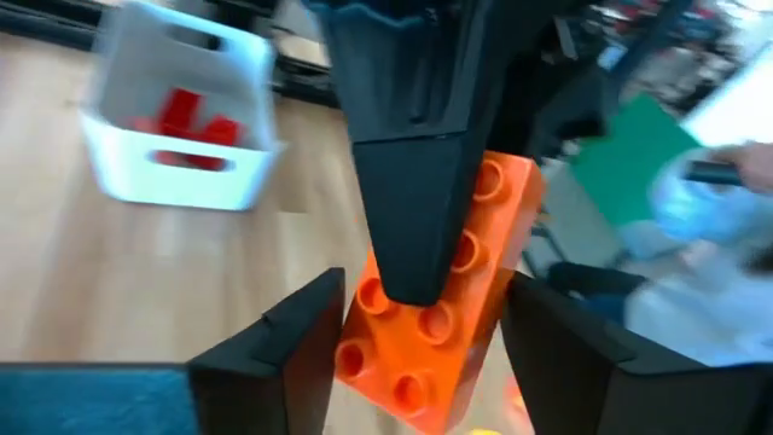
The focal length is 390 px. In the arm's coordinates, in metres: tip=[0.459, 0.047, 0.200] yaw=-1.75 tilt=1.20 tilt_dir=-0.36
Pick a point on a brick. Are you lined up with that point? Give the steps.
Brick: at (437, 328)
Spot straight below the gripper: (425, 289)
Error right in the image ≈ -0.004 m
Error up in the image ≈ -0.019 m
Image right, in the arm's axes = (cos(yaw), sin(yaw)) = (cos(-1.75), sin(-1.75)) = (-0.178, -0.984)
Image up, in the arm's axes = (-sin(yaw), cos(yaw)) = (0.984, -0.178)
Move = error right · image right + error up · image up = -0.004 · (-0.178, -0.984) + (-0.019) · (0.984, -0.178) = (-0.018, 0.007) m
New position = tip + move = (0.459, 0.047) + (-0.018, 0.007) = (0.441, 0.054) m
Distance to move = √((-0.018)² + 0.007²) = 0.019 m
Lined up (within 0.02 m)? 0.019 < 0.02, so yes
